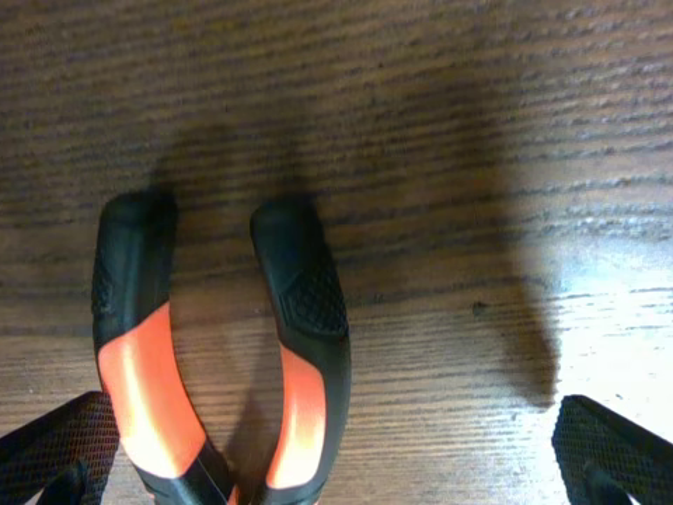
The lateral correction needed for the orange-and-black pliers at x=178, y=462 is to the left.
